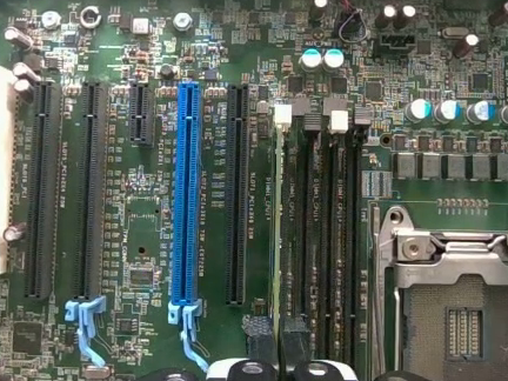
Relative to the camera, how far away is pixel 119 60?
198 mm

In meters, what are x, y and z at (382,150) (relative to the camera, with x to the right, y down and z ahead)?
(0.055, -0.017, 0.197)

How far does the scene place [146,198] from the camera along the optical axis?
0.20 metres

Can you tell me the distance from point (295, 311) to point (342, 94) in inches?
3.69

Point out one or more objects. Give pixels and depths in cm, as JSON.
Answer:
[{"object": "motherboard", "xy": [147, 260], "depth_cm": 19.8}]

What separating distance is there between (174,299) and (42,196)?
2.74 inches

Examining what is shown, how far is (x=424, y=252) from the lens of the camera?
0.19m

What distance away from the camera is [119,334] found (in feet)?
0.65

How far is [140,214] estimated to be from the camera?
0.20 m

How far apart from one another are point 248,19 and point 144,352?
5.86 inches

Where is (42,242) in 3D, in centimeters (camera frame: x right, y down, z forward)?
(-8.7, 2.1, 19.1)

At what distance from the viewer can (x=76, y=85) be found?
7.83 inches

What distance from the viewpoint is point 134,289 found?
0.20 metres

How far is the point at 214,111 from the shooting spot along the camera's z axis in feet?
0.65

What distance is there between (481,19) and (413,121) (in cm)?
5.5
